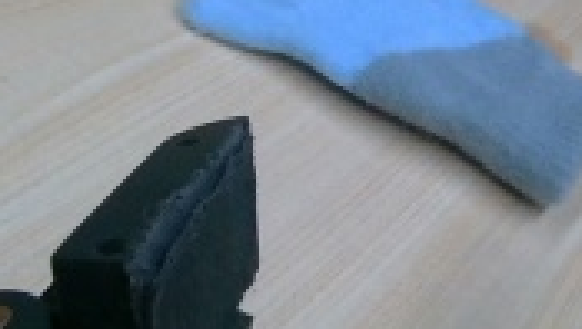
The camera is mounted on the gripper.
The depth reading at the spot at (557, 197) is 18.2 cm.
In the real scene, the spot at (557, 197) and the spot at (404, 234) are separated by 4.2 cm, point to point.
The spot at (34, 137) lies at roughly 18.1 cm from the camera.
